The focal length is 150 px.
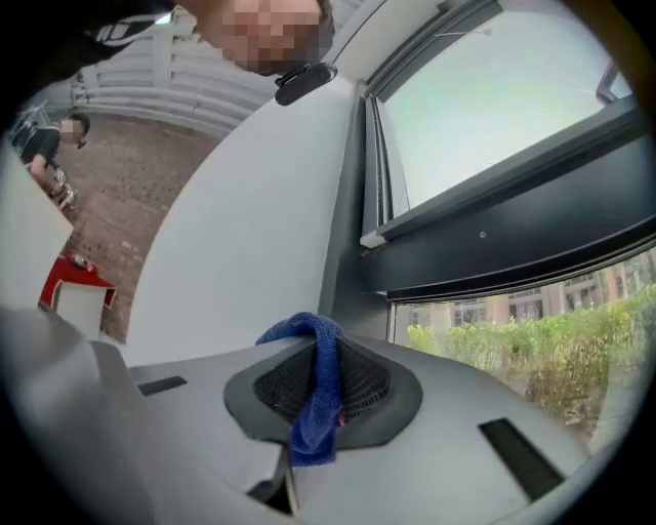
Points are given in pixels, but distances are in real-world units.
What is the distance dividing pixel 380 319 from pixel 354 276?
8.5 cm

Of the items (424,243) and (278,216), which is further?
(278,216)

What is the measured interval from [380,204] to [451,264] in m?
0.144

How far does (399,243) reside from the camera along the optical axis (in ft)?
0.607

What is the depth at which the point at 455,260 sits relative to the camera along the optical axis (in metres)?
0.118

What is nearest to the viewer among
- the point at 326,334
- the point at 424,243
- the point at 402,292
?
the point at 326,334

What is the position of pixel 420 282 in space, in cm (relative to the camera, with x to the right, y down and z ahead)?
(9.7, 2.4, 14.5)

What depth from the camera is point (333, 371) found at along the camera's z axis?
94 millimetres

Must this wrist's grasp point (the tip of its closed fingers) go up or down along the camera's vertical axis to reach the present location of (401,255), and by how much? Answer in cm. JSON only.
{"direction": "up", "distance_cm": 5.7}

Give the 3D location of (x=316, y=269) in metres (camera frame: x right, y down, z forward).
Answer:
(-0.017, 0.016, 0.240)

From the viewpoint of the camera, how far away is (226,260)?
18.1 cm

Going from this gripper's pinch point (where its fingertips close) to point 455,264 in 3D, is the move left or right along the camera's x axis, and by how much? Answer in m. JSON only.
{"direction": "right", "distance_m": 0.124}

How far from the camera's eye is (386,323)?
234mm

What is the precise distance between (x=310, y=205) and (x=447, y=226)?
0.695 ft

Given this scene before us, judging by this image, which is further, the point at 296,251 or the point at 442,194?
the point at 296,251

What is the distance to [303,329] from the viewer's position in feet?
0.332

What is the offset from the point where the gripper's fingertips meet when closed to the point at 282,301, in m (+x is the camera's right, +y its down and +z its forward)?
(-0.054, 0.006, 0.096)

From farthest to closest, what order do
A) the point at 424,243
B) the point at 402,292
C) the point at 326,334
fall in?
1. the point at 402,292
2. the point at 424,243
3. the point at 326,334

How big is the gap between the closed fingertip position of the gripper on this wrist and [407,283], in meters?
0.112

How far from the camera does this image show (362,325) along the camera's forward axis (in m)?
0.207

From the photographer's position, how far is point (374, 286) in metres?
0.201

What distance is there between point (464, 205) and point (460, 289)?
10.1cm

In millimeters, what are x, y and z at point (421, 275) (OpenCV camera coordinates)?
(98, 17, 146)

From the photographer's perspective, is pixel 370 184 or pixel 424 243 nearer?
pixel 424 243

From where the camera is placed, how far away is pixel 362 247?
0.235 meters

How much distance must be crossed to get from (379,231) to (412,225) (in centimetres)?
4.4

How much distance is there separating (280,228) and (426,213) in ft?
0.651
